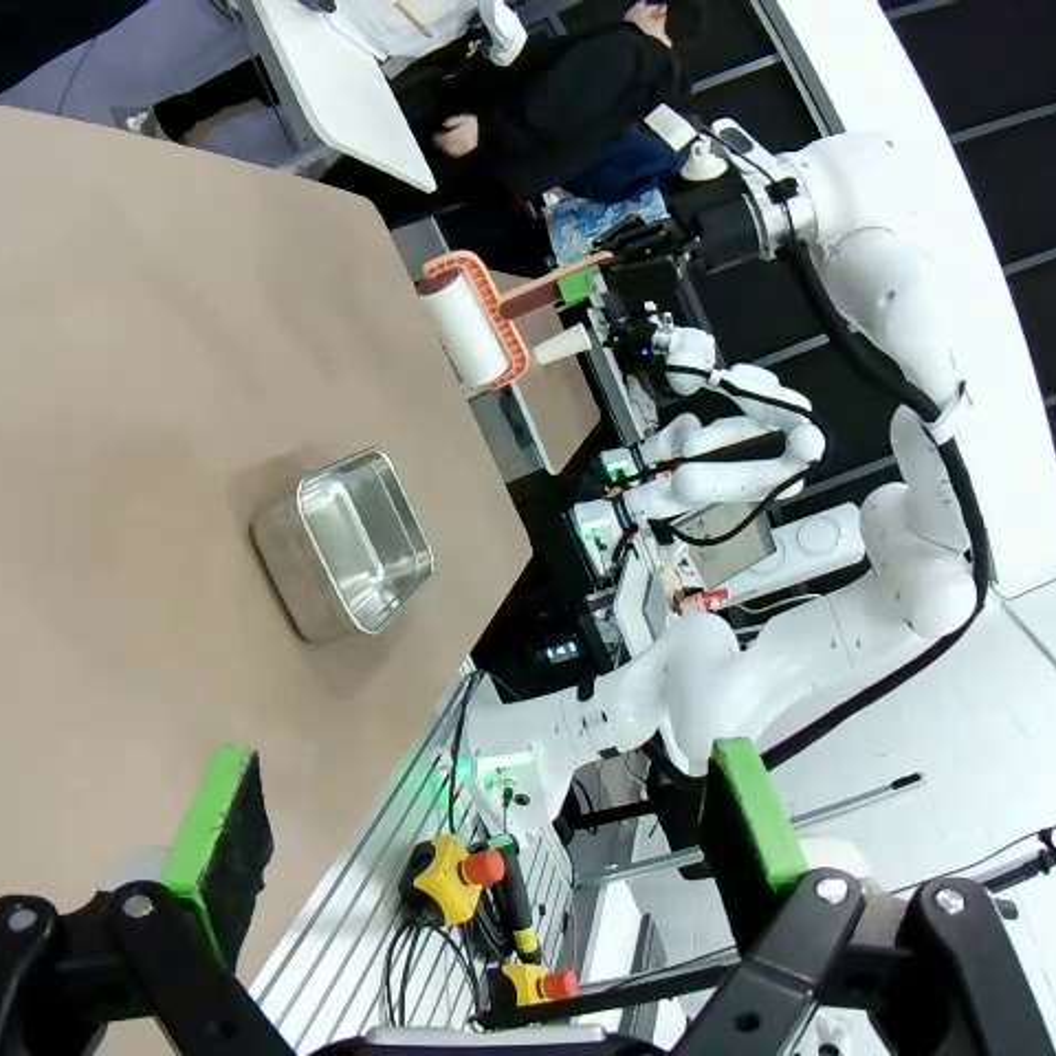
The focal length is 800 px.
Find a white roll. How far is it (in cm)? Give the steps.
Position in the image: (469, 339)
Edges: (443, 282), (490, 382)
Apparent size = √((490 - 443)² + (382 - 282)²) = 110 px
Real size ≈ 9.8 cm
Depth = focal length · real size / apparent size = 800 · 9.8 / 110 = 71.3 cm
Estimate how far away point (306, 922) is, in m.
0.68
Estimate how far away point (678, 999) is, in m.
1.42
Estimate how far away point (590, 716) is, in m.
1.05
